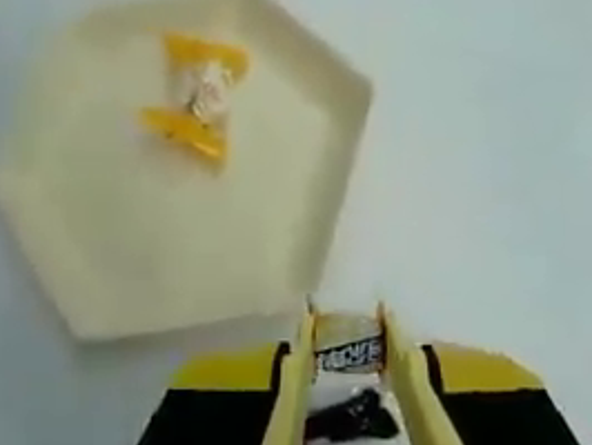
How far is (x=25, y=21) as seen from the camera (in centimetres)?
30.2

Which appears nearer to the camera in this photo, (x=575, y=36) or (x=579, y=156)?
(x=579, y=156)

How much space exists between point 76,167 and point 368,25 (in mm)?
209

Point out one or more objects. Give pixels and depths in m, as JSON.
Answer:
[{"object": "tray", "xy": [103, 241], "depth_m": 0.245}, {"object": "small labelled snack packet", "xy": [350, 352], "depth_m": 0.129}]

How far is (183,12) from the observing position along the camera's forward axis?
271mm

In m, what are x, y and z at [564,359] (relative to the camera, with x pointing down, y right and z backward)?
(0.082, 0.143, -0.224)

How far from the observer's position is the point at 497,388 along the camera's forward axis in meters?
0.08

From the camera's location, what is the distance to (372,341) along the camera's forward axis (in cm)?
12.8

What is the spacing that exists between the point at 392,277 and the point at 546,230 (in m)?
0.10

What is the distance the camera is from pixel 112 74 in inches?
10.90

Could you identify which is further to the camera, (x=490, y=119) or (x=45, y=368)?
(x=490, y=119)

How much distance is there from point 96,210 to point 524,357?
0.25 metres

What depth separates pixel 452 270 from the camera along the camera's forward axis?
0.24 m

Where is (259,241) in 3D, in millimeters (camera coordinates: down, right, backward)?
(10, -19, -244)

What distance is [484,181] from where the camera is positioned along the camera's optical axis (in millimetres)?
258

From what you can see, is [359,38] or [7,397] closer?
[7,397]

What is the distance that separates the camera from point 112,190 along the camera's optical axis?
25.4cm

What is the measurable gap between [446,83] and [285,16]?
0.360 feet
